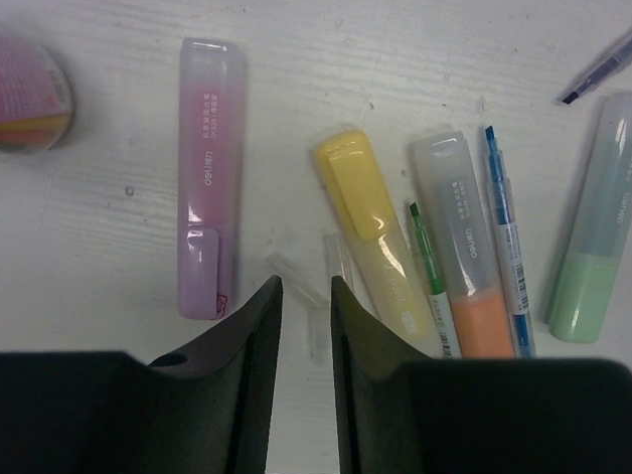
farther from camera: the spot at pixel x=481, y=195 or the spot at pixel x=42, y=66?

The spot at pixel x=481, y=195

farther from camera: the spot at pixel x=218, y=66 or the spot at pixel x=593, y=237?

The spot at pixel x=593, y=237

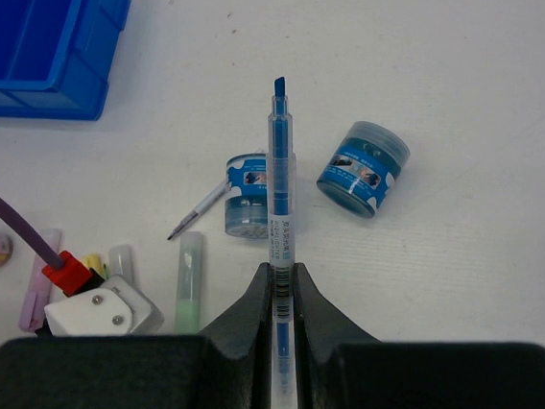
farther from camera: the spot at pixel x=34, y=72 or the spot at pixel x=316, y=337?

The spot at pixel x=34, y=72

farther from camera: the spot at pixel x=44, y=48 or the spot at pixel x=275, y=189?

The spot at pixel x=44, y=48

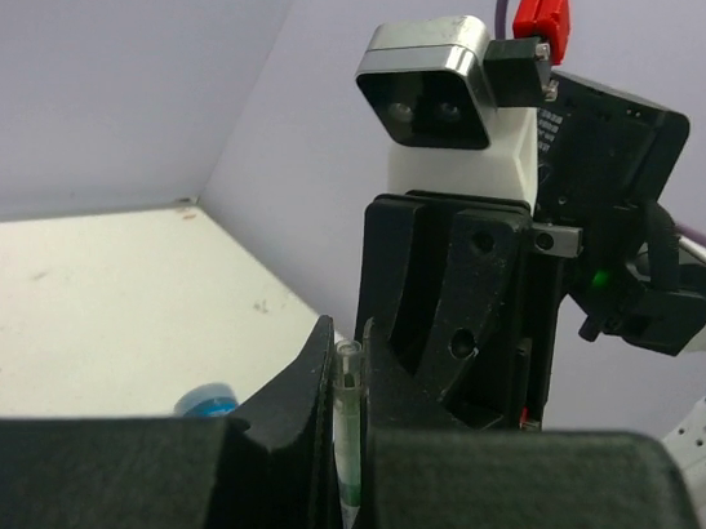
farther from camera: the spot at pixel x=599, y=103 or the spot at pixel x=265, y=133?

The spot at pixel x=265, y=133

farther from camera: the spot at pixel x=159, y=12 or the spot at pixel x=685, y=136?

The spot at pixel x=159, y=12

